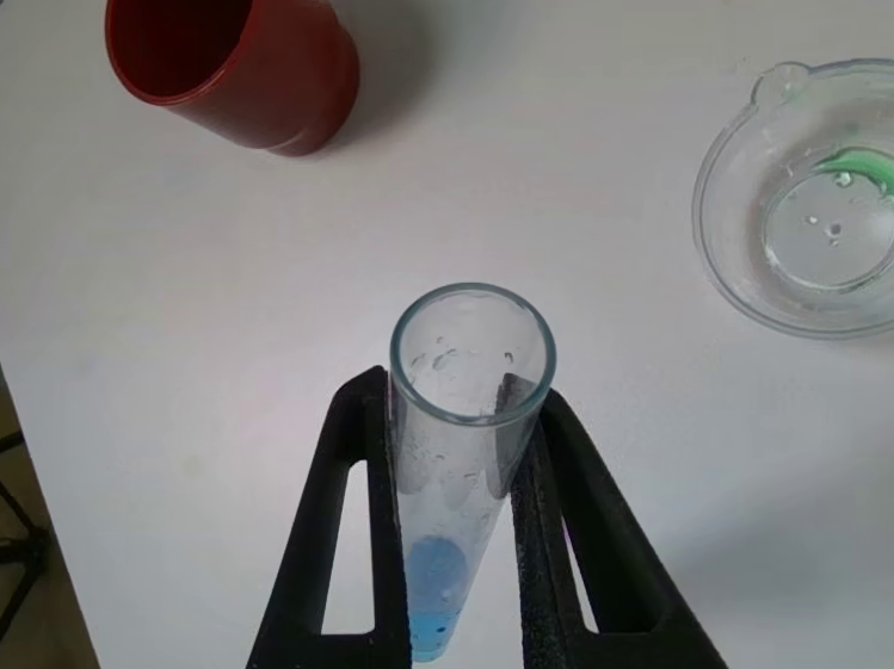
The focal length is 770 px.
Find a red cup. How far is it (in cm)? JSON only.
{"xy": [246, 63], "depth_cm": 29.3}
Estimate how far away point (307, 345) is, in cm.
38.7
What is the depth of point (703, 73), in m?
0.304
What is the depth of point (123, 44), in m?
0.324
